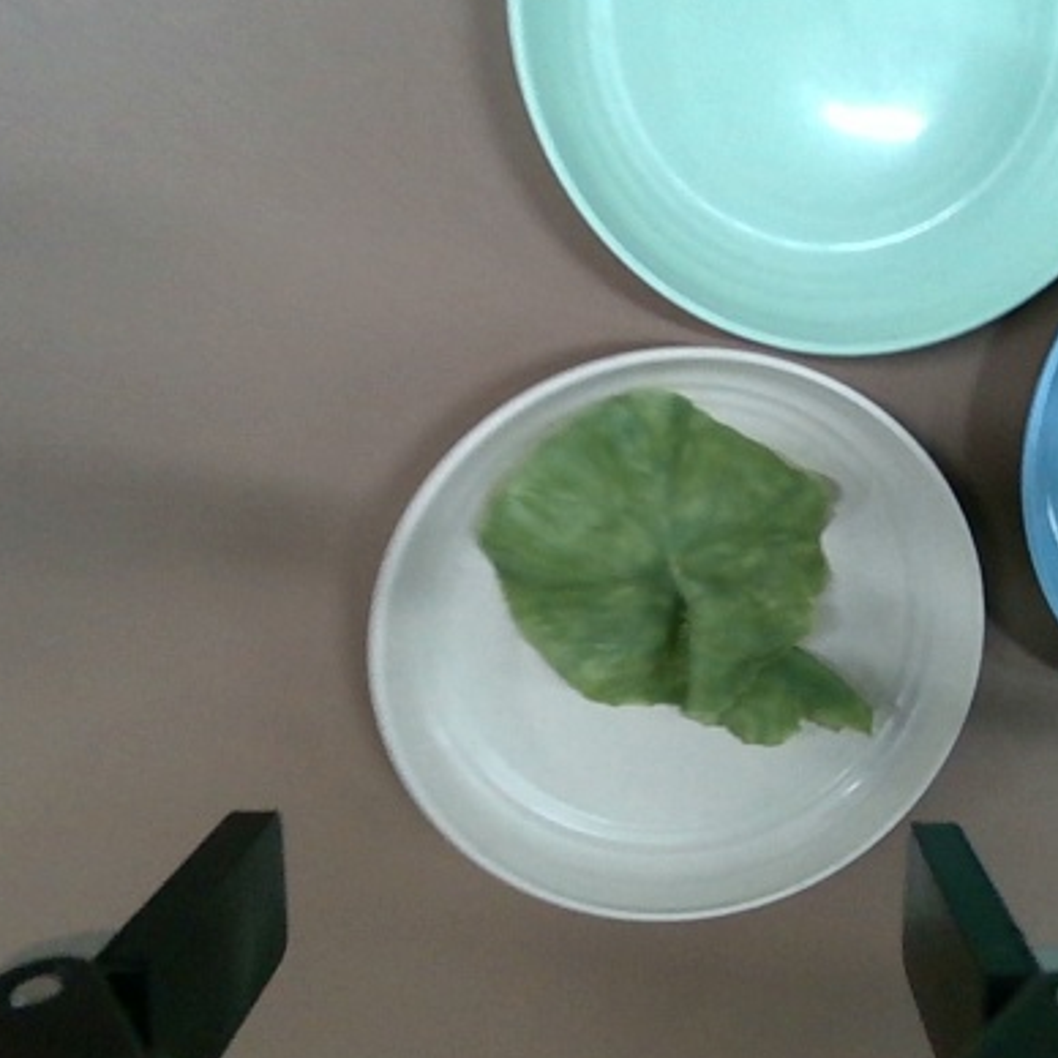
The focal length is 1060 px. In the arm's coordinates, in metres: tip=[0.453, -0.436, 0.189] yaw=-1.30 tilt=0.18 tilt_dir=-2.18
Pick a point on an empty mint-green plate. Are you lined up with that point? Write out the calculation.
Empty mint-green plate: at (849, 53)
Where the gripper would land: (563, 544)
Gap right in the image ≈ 0.092 m
Gap up in the image ≈ 0.148 m
Image right, in the arm's axes = (cos(yaw), sin(yaw)) = (cos(-1.30), sin(-1.30)) = (0.267, -0.964)
Image up, in the arm's axes = (-sin(yaw), cos(yaw)) = (0.964, 0.267)
Move = gap right · image right + gap up · image up = 0.092 · (0.267, -0.964) + 0.148 · (0.964, 0.267) = (0.167, -0.049) m
Goal = tip + move = (0.453, -0.436) + (0.167, -0.049) = (0.620, -0.485) m
Length of the move = √(0.167² + (-0.049)²) = 0.174 m
Lined up (within 0.02 m)? 0.174 ≥ 0.02, so no
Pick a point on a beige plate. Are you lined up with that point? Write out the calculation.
Beige plate: at (598, 800)
Where the gripper would land: (563, 544)
Gap right in the image ≈ 0.008 m
Gap up in the image ≈ -0.097 m
Image right, in the arm's axes = (cos(yaw), sin(yaw)) = (cos(-1.30), sin(-1.30)) = (0.267, -0.964)
Image up, in the arm's axes = (-sin(yaw), cos(yaw)) = (0.964, 0.267)
Move = gap right · image right + gap up · image up = 0.008 · (0.267, -0.964) + (-0.097) · (0.964, 0.267) = (-0.091, -0.034) m
Goal = tip + move = (0.453, -0.436) + (-0.091, -0.034) = (0.362, -0.470) m
Length of the move = √((-0.091)² + (-0.034)²) = 0.097 m
Lined up (within 0.02 m)? 0.097 ≥ 0.02, so no
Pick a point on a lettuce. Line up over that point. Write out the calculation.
Lettuce: at (672, 554)
Where the gripper would land: (563, 544)
Gap right in the image ≈ 0.035 m
Gap up in the image ≈ -0.006 m
Image right, in the arm's axes = (cos(yaw), sin(yaw)) = (cos(-1.30), sin(-1.30)) = (0.267, -0.964)
Image up, in the arm's axes = (-sin(yaw), cos(yaw)) = (0.964, 0.267)
Move = gap right · image right + gap up · image up = 0.035 · (0.267, -0.964) + (-0.006) · (0.964, 0.267) = (0.004, -0.035) m
Goal = tip + move = (0.453, -0.436) + (0.004, -0.035) = (0.457, -0.471) m
Length of the move = √(0.004² + (-0.035)²) = 0.035 m
Lined up before moving (within 0.02 m)? 0.035 ≥ 0.02, so no
